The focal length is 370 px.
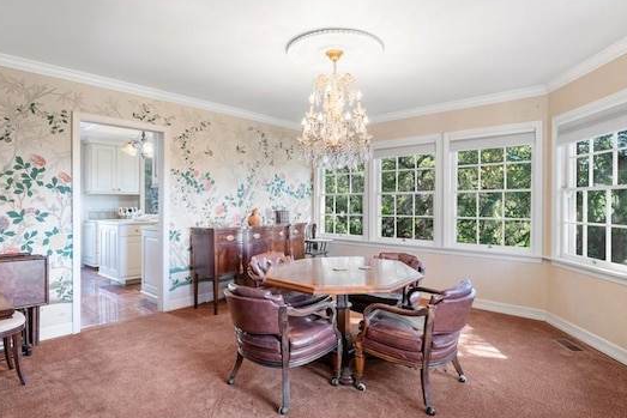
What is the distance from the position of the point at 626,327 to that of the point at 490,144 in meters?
2.31

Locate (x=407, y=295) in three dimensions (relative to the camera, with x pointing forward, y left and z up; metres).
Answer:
(3.09, -0.79, -0.73)

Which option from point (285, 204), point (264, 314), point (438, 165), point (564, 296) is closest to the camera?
point (264, 314)

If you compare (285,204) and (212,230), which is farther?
(285,204)

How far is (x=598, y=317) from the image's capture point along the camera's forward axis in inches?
128

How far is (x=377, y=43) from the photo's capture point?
2.88 metres

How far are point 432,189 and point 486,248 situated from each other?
1.00 metres

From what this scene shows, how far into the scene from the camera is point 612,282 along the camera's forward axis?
311 cm

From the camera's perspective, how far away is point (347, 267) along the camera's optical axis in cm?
312

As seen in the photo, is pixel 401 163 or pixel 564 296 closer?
pixel 564 296

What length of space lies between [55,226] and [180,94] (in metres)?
1.96

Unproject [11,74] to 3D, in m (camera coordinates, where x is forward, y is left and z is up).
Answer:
(3.30, 2.68, 1.19)

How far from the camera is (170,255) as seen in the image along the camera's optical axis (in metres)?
4.45

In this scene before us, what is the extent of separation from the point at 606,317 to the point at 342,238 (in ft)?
11.1

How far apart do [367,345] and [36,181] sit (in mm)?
3297

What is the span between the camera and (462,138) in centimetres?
462

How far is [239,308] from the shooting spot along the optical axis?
2.30 m

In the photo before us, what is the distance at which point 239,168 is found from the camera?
507 cm

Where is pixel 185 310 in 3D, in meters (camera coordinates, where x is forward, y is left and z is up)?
(4.41, 1.55, -1.24)

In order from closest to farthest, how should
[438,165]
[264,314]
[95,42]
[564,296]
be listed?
[264,314]
[95,42]
[564,296]
[438,165]

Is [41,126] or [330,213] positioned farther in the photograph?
[330,213]

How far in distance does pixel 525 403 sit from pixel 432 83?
3054mm

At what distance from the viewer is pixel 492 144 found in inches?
174
